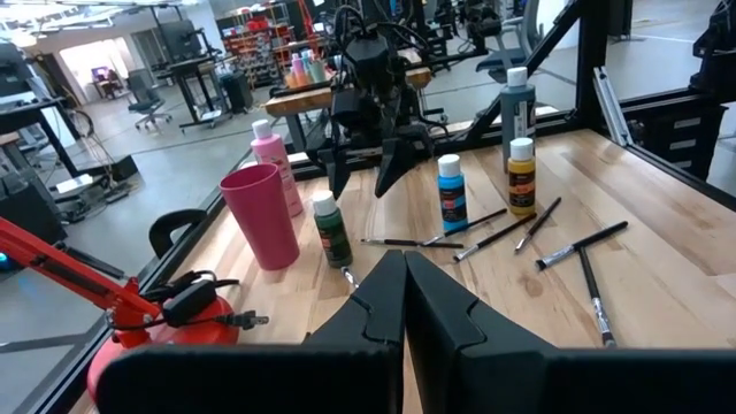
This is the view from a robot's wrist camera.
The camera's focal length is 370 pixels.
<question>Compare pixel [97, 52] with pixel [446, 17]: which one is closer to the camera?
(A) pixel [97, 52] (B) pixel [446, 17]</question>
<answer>B</answer>
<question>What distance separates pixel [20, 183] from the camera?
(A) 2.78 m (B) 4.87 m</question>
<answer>A</answer>
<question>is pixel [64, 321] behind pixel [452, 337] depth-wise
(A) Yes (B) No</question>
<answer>A</answer>
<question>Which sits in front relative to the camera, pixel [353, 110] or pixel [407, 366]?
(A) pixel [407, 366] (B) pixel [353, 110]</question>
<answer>A</answer>
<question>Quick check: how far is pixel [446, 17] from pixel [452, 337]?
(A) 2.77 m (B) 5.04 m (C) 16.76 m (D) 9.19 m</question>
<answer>A</answer>
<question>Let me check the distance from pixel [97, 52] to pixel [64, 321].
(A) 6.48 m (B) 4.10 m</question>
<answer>B</answer>
